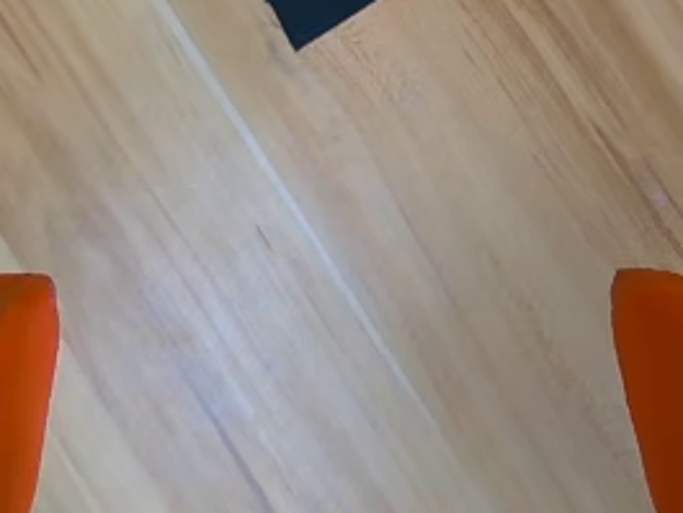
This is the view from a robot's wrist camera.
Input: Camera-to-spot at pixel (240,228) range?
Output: Approximately 13 inches
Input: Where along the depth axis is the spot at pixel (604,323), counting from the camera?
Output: Approximately 13 inches
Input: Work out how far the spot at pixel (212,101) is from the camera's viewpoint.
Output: Approximately 13 inches
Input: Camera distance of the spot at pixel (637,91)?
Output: Approximately 13 inches
